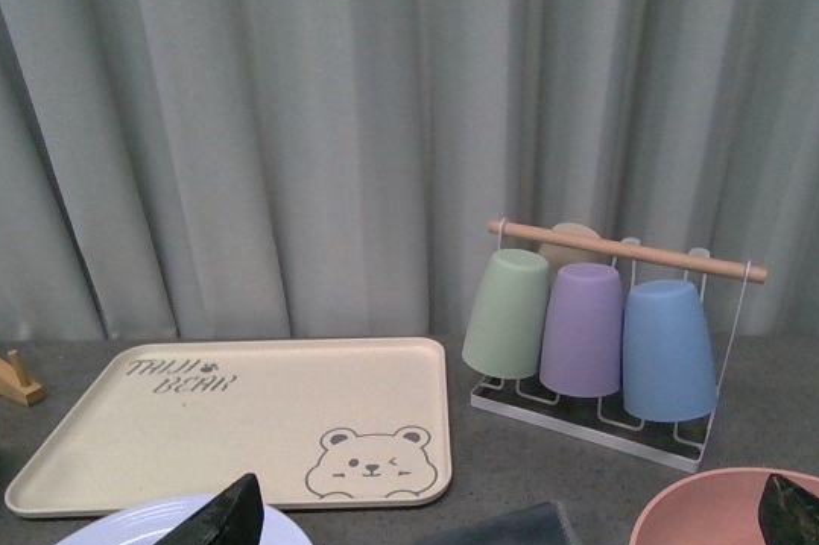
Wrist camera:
- Fingers up or down in cam image for the pink bowl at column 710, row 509: down
- the pink bowl horizontal offset from tool tip: right by 16.6 centimeters
- the pink bowl distance along gripper axis: 22.2 centimeters
